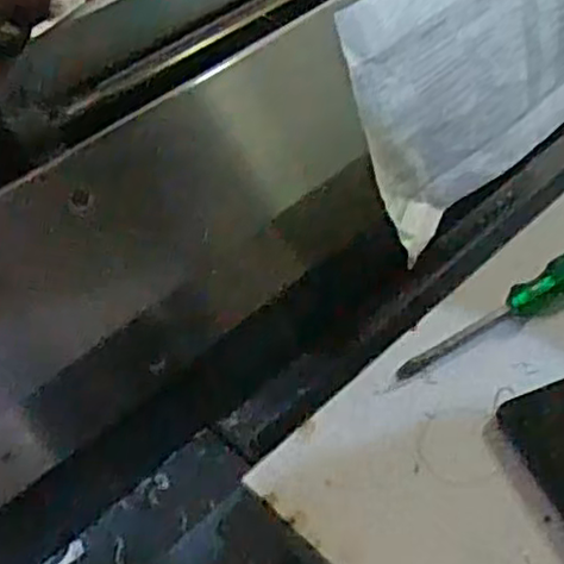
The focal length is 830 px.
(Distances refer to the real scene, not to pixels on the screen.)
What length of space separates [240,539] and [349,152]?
0.908 ft

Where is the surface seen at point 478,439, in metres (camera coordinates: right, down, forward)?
(0.106, 0.085, 0.445)

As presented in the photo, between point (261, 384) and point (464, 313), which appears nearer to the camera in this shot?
point (464, 313)

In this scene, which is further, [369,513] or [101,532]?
[101,532]

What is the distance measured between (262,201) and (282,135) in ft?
0.144

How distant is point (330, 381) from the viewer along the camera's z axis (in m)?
0.654

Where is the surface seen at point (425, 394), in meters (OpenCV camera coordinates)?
(0.082, 0.064, 0.470)

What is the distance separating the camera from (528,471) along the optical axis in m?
0.430

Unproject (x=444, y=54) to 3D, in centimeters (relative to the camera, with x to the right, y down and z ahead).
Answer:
(11.6, -16.3, 58.7)

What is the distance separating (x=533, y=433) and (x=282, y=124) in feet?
0.769

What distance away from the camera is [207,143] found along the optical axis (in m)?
0.483

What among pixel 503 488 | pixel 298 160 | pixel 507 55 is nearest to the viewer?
pixel 503 488

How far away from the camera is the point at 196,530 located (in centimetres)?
58.2

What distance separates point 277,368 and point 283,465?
209mm

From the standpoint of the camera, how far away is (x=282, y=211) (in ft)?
1.763

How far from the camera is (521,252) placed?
1.768ft

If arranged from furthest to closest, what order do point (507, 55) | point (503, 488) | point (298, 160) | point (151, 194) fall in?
point (507, 55) → point (298, 160) → point (151, 194) → point (503, 488)

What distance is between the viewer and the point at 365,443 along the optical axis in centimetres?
45.1

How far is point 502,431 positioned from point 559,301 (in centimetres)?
10.0

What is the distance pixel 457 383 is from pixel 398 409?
0.127 feet

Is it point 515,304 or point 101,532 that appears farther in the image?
point 101,532

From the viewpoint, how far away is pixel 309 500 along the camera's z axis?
434mm

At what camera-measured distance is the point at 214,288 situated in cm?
53.1
